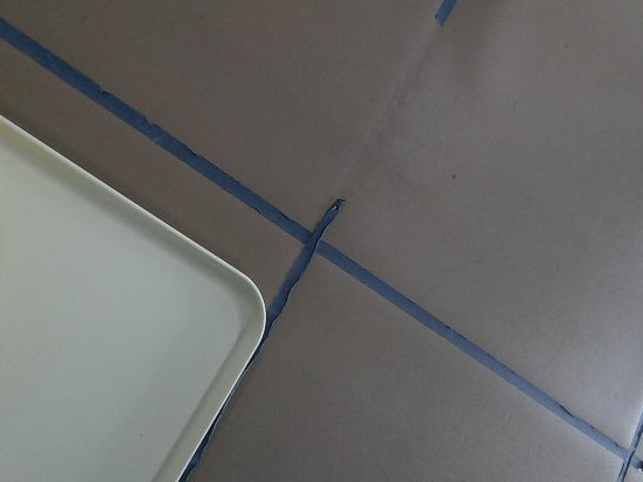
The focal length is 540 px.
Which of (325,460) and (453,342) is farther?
(453,342)

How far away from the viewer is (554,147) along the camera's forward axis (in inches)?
19.30

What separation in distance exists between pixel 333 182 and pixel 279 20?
0.385 ft

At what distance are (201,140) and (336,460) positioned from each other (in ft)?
0.806

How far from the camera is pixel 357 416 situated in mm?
401

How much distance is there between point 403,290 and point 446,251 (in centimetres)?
5.1

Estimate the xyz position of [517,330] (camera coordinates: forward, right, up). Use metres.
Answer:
(0.470, 0.170, -0.078)

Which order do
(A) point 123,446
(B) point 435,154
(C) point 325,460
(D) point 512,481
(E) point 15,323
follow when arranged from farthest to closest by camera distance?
(D) point 512,481
(B) point 435,154
(C) point 325,460
(A) point 123,446
(E) point 15,323

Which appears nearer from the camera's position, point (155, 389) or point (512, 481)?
point (155, 389)

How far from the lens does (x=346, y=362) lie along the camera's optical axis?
15.65 inches

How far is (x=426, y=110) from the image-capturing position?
1.412 ft

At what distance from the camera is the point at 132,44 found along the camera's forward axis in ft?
1.103

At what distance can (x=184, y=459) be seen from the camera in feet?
1.123

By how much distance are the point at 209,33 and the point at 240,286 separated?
0.548ft

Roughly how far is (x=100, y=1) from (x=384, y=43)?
200 mm

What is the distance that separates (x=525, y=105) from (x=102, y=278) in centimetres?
37.1

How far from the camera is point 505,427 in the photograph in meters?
0.463

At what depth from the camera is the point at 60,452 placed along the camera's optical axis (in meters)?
0.313

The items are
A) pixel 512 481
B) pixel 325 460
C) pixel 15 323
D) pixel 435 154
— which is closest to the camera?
pixel 15 323

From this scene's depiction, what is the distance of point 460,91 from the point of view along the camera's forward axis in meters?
0.445

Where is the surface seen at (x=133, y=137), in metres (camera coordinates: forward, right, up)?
(0.336, -0.116, 0.064)

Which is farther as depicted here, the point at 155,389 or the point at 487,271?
the point at 487,271

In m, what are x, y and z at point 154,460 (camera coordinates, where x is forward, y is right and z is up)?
(0.335, -0.104, -0.137)
